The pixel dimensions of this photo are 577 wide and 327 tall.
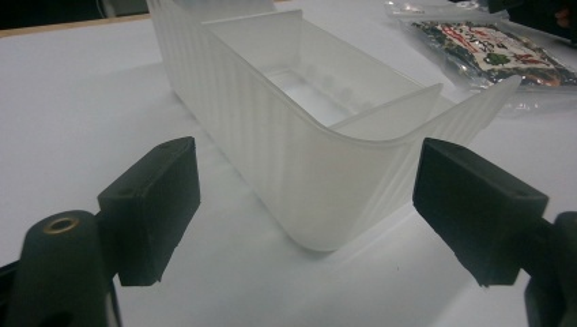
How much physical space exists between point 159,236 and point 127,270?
0.035 ft

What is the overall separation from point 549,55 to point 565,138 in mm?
183

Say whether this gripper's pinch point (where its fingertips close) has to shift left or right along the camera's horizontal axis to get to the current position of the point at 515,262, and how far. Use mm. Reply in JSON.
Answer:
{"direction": "right", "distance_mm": 51}

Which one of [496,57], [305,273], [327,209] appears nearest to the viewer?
[327,209]

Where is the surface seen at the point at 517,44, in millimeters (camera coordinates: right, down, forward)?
(311, -162, 397)

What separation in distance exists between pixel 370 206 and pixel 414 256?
58 mm

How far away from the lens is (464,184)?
0.263 ft

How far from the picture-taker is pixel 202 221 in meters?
0.179

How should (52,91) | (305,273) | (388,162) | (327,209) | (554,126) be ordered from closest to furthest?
1. (388,162)
2. (327,209)
3. (305,273)
4. (52,91)
5. (554,126)

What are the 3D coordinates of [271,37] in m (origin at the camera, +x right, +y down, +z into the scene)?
(-0.016, -0.120, 0.279)

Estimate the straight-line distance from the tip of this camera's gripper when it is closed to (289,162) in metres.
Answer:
0.023

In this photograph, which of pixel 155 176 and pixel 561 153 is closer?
pixel 155 176

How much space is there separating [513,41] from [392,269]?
0.415 metres

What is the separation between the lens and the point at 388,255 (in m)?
0.173

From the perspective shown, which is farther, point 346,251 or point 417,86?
point 417,86

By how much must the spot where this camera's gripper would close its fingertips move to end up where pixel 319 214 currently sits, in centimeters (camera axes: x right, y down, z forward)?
(1.0, 2.8, 3.1)

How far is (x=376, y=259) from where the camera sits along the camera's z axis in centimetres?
17.0

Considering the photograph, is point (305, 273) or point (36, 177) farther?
point (36, 177)

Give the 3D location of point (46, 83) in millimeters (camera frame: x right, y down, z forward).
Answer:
(-219, -72, 265)

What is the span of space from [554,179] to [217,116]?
0.268 metres

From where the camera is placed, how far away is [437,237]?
0.606 ft

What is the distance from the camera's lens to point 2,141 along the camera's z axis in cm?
21.1

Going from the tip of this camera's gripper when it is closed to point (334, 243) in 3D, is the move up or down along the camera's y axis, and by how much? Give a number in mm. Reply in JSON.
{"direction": "down", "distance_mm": 48}

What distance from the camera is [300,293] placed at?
5.97 inches

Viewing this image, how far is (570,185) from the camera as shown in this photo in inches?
9.10

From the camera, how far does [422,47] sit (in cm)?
40.8

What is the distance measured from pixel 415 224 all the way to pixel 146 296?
162 millimetres
